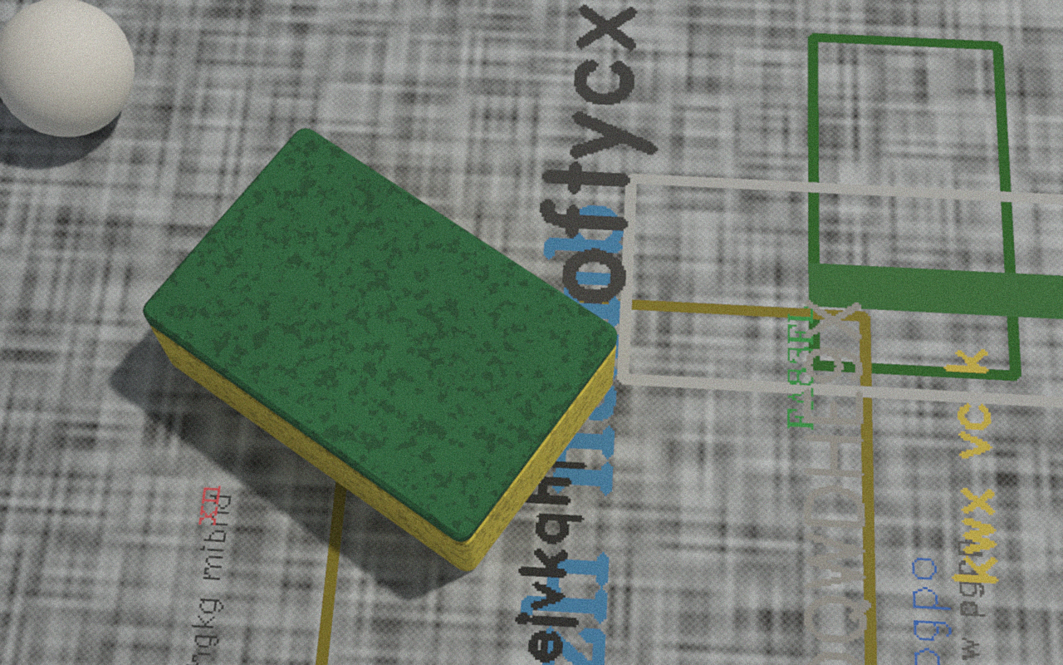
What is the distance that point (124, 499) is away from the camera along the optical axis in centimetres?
45.0

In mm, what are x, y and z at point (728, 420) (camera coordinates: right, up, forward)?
(55, -24, 457)

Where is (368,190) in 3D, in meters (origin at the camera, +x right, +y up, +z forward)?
(-0.044, 0.038, 0.445)

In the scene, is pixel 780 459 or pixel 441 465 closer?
pixel 441 465

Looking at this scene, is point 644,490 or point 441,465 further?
point 644,490

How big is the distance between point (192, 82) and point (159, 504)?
0.436 ft

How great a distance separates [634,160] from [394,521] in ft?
0.427

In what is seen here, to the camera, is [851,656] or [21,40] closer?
[851,656]

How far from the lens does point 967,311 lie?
46.9 cm

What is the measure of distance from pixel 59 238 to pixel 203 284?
71 millimetres

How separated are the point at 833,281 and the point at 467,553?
13.5 cm

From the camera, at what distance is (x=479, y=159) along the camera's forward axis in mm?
489

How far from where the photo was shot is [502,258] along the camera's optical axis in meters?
0.437

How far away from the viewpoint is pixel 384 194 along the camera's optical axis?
0.444 meters

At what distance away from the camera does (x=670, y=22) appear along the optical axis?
1.663ft

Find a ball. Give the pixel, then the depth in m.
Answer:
(65, 67), 0.461 m

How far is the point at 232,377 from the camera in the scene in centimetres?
42.5

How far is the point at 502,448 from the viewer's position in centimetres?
41.6
